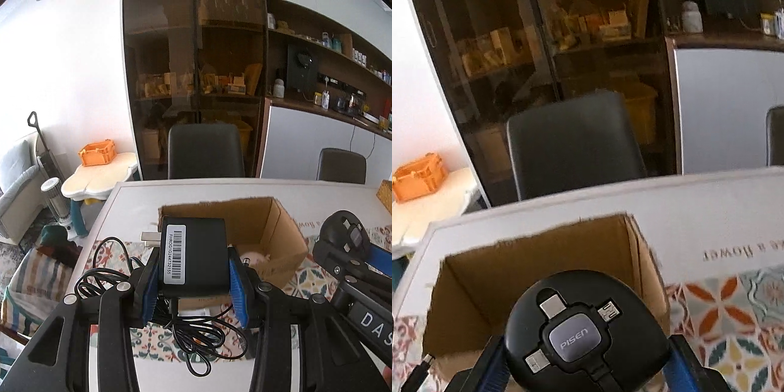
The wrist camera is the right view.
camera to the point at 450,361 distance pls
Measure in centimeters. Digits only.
22.6
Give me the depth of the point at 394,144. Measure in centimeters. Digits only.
153.4
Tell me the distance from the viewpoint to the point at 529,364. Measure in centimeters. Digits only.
9.3
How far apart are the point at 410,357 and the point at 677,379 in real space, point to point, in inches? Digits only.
19.4
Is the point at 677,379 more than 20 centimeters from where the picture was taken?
nope
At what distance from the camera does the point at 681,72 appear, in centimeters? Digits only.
96.5
